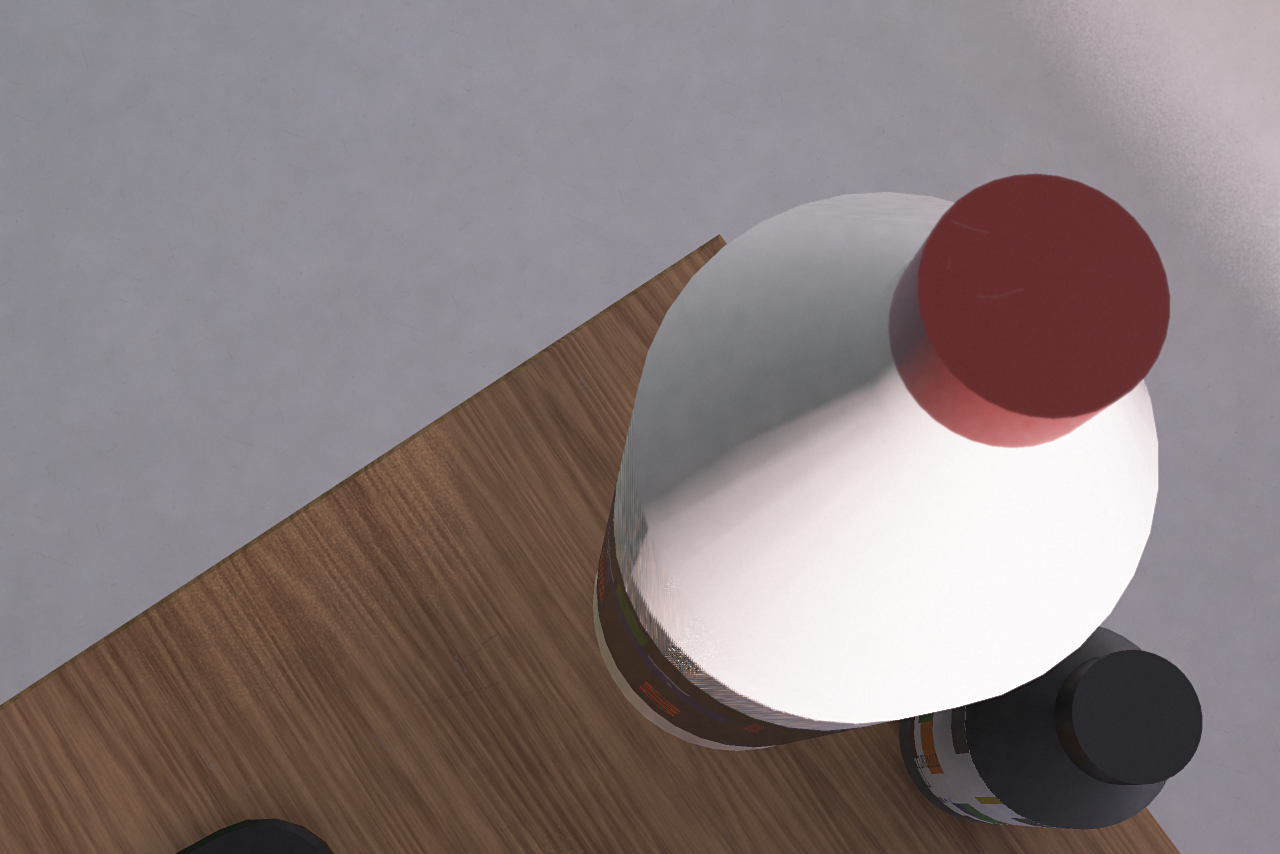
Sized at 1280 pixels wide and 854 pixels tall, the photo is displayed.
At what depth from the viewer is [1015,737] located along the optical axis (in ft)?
1.243

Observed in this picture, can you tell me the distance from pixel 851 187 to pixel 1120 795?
3.530ft

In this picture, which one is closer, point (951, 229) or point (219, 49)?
point (951, 229)

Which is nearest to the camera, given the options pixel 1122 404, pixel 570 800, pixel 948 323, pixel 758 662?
pixel 948 323

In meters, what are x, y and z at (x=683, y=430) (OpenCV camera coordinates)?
(0.007, 0.001, 0.243)

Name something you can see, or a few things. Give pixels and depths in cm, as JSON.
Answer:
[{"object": "bottle", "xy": [1061, 741], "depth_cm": 36.2}]

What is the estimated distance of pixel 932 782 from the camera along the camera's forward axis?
452 millimetres

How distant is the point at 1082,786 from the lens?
1.213 ft

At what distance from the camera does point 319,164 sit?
1.378 meters

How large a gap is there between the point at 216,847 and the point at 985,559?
305 mm

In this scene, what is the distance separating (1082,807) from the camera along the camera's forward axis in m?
0.377

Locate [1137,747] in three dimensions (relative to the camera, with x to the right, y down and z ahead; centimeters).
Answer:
(11.2, 7.2, 35.1)

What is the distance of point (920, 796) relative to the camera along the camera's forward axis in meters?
0.475

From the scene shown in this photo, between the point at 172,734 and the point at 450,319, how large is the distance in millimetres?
905

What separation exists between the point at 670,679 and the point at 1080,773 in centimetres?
10.1

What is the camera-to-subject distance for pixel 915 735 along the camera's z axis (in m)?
0.457

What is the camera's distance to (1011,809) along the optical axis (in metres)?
0.398
